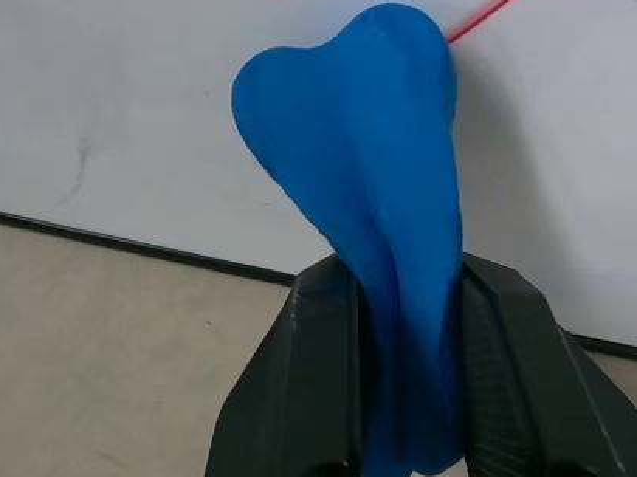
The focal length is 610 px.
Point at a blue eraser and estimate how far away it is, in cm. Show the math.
Pixel: (344, 120)
Edges: (327, 43), (462, 420)
Span in pixels = sqrt((462 - 327)^2 + (420 - 43)^2) = 400 px
True span: about 5.9 cm
Distance = focal length * true span / span in pixels = 610 * 5.9 / 400 = 9.0 cm
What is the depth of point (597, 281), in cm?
13.1
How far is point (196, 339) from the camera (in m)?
0.15
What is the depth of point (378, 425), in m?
0.08
